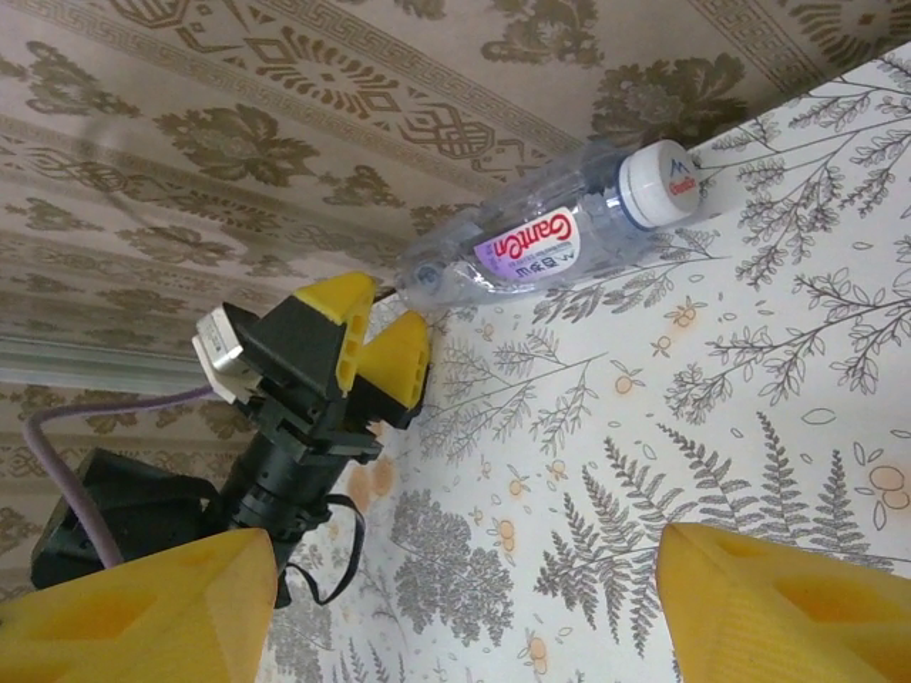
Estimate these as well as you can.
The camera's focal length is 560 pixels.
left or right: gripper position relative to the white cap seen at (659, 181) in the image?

Left.

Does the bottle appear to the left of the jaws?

No.

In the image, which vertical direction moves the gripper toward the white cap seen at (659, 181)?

Up.

